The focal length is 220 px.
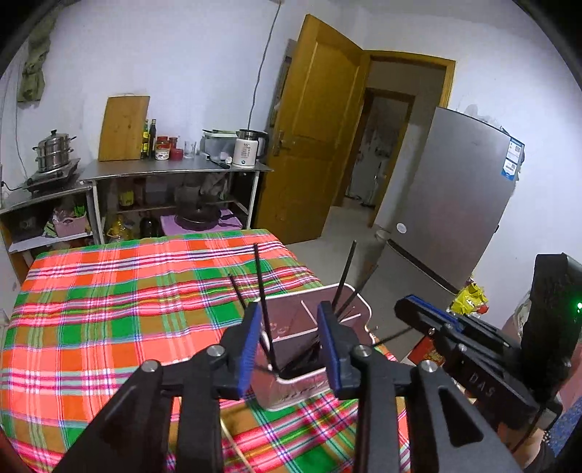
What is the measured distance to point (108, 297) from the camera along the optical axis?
0.316m

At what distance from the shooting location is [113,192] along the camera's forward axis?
106.5cm

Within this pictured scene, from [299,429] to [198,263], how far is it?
1.305ft

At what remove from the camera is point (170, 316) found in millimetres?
338

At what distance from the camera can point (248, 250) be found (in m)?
0.584

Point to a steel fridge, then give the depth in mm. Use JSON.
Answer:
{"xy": [454, 203], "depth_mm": 788}

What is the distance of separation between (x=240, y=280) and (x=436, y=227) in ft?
3.003

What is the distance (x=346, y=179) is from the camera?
128.23 inches

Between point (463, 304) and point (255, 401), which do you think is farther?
point (463, 304)

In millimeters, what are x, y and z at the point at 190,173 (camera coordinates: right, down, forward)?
(-680, -536, 1401)

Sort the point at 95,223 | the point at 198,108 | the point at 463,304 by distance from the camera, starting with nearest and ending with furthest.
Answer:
the point at 95,223
the point at 463,304
the point at 198,108

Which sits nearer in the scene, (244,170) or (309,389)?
(309,389)

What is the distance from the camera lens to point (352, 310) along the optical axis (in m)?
0.296

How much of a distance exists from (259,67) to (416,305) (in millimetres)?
1851

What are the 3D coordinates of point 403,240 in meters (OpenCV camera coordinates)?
(0.590, -0.049, 1.029)

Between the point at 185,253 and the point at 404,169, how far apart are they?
279.4cm

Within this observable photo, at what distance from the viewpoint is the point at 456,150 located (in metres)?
0.717

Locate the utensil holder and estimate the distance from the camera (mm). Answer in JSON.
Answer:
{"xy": [358, 309], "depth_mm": 288}

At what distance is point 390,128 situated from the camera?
2781mm
